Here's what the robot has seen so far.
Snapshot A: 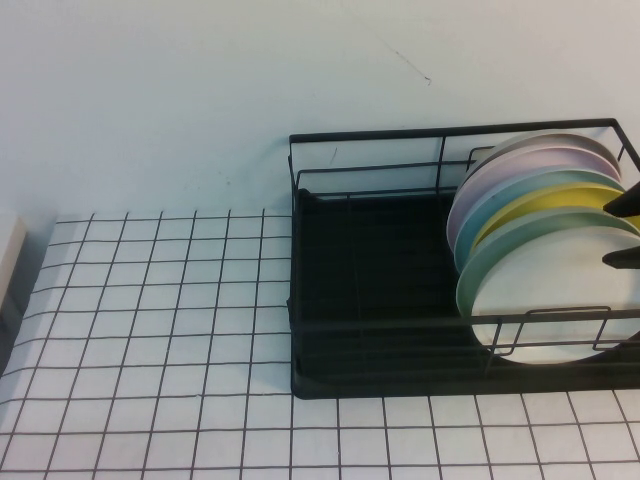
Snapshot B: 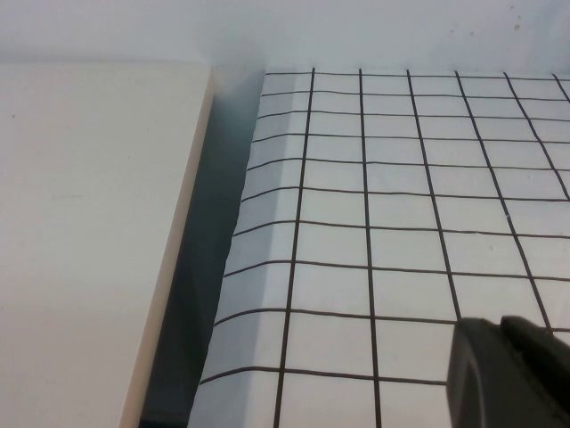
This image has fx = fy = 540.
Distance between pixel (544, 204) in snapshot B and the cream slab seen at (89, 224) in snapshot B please 299mm
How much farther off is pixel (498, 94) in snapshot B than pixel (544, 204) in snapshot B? 119mm
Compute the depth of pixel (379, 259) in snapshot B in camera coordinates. 325mm
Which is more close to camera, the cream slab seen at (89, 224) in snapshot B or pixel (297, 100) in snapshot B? The cream slab seen at (89, 224) in snapshot B
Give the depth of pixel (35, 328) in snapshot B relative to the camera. 283mm
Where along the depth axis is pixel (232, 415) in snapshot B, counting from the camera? 248mm
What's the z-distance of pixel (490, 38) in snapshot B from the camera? 500mm
